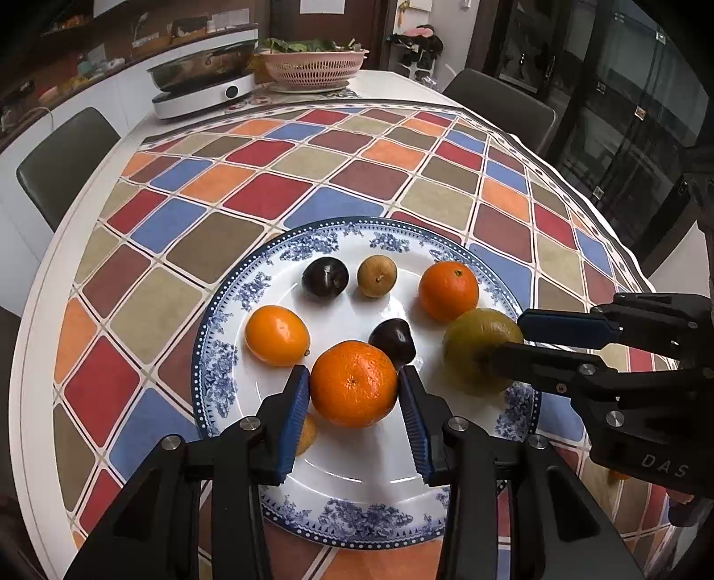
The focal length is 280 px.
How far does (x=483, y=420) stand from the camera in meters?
0.14

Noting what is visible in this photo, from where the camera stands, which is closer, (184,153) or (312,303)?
(312,303)

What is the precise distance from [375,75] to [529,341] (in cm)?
95.5

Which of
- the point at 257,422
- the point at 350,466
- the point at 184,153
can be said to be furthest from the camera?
the point at 184,153

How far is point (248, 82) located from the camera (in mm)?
414

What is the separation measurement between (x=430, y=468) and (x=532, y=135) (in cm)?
70.5

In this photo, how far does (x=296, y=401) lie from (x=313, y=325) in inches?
3.17

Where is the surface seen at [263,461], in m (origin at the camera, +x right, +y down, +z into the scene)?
(-0.025, 0.044, 0.064)

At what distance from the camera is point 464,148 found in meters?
0.35

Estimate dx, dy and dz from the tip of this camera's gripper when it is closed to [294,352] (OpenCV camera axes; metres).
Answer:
(-0.031, -0.009, 0.010)

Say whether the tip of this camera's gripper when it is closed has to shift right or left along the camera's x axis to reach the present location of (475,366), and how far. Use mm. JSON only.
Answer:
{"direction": "right", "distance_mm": 60}

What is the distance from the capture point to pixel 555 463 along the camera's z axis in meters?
0.05

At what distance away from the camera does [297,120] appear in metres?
0.36

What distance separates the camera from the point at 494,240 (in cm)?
23.4

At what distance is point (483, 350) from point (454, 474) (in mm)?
75

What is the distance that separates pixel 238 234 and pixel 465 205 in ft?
0.74

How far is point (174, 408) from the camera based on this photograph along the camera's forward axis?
0.434ft

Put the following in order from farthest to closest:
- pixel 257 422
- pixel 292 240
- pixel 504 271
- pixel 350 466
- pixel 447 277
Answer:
pixel 504 271
pixel 292 240
pixel 447 277
pixel 350 466
pixel 257 422

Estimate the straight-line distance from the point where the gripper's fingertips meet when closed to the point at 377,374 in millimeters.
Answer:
25

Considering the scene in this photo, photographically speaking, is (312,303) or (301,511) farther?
(312,303)

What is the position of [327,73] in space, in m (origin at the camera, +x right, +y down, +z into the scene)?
(-0.055, -0.472, 0.416)

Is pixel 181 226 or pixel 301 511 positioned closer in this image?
pixel 301 511

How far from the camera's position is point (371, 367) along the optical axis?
10.9 centimetres

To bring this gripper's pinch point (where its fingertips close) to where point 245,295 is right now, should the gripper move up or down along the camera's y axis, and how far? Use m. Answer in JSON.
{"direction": "up", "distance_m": 0.040}

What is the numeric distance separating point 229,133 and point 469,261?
1.286 ft

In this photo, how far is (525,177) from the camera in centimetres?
33.5

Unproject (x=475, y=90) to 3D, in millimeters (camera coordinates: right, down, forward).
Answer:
(340, -599, 540)
